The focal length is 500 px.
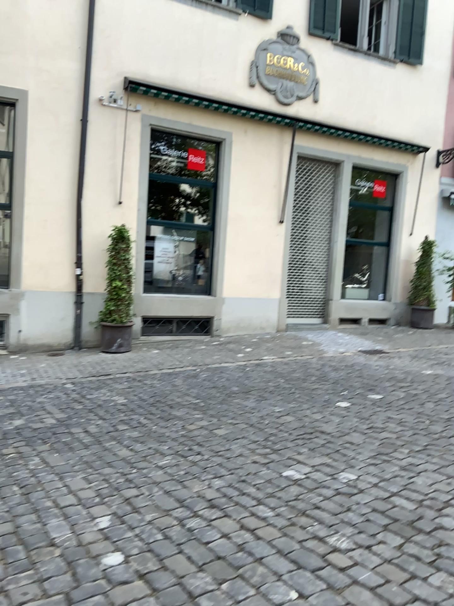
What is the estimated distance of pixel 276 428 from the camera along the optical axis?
437 centimetres

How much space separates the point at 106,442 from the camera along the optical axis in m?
4.08

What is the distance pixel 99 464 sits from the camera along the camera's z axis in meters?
3.62

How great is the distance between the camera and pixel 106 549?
2480 mm

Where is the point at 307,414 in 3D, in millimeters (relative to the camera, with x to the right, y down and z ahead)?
(757, 1076, 4770)

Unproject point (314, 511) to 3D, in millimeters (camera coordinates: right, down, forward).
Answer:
(490, 1188, 2832)

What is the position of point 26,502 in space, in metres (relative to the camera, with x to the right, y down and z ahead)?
(-1.22, 1.21, 3.03)

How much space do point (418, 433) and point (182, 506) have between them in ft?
7.41

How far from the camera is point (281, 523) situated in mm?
2705

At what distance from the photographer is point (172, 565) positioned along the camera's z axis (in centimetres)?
233

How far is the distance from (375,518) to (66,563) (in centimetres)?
162

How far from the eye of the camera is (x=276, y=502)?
296cm

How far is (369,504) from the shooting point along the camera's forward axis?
9.54 ft

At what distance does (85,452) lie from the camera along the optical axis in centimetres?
387
